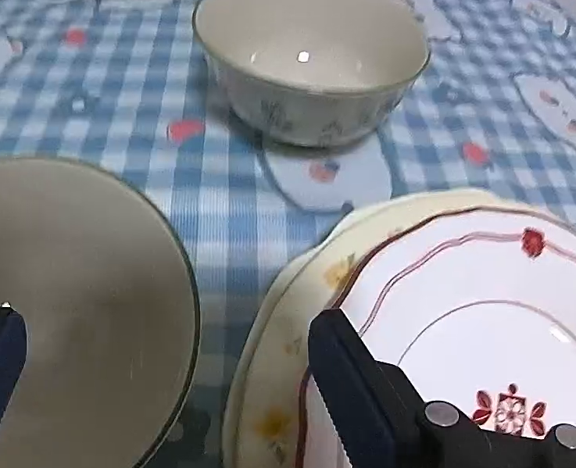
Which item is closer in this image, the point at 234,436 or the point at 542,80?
the point at 234,436

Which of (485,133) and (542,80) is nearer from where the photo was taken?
(485,133)

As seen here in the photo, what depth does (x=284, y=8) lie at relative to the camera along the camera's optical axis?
27.2 cm

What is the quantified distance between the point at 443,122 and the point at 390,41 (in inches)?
2.91

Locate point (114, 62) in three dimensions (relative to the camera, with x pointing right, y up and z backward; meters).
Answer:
(-0.119, 0.121, -0.307)

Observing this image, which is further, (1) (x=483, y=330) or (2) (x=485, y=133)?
(2) (x=485, y=133)

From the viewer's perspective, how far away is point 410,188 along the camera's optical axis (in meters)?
0.267

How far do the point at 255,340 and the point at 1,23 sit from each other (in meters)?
0.356

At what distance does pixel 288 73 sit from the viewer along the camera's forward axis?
280 millimetres

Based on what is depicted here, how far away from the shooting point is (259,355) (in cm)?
15.8

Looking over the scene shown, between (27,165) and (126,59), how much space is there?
19.2cm

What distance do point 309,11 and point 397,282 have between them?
0.184 meters

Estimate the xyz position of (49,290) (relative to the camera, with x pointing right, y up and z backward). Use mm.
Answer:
(-85, -22, -158)

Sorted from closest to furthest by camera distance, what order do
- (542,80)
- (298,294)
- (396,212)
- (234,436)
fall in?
1. (234,436)
2. (298,294)
3. (396,212)
4. (542,80)

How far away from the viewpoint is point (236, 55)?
0.844 feet

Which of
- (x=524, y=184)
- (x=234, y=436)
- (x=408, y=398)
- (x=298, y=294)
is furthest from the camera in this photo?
(x=524, y=184)

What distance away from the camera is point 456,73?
13.60 inches

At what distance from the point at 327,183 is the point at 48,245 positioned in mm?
153

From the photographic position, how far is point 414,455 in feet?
0.252

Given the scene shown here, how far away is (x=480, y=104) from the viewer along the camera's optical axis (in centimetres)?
32.6

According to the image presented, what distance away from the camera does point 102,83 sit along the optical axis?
0.962ft

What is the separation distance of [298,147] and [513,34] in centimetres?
28.8

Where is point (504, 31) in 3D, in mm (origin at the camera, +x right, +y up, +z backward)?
(221, 184, -405)
